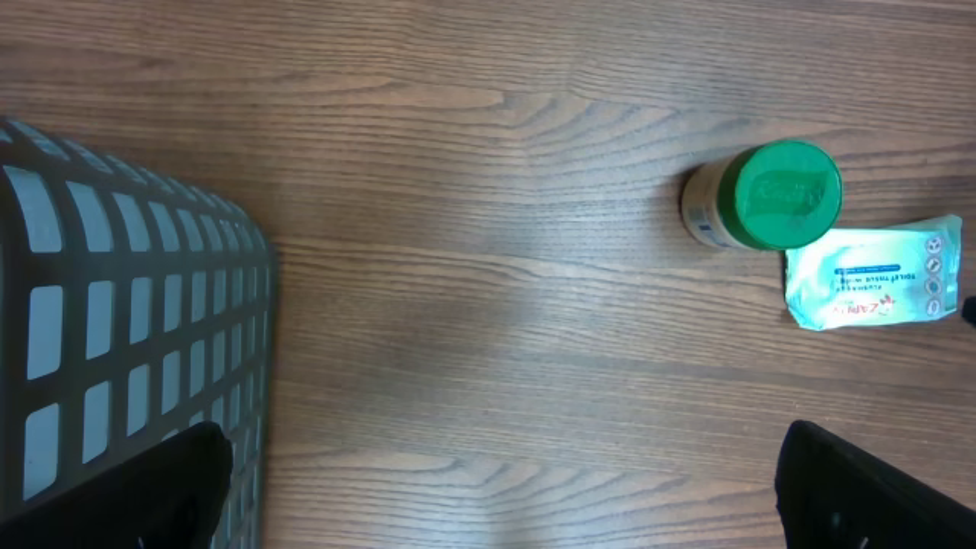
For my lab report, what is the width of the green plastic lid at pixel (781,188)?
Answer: 6.9 cm
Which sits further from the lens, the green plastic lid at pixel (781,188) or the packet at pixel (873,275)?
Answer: the packet
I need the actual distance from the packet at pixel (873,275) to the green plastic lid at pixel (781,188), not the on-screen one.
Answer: 14.9 cm
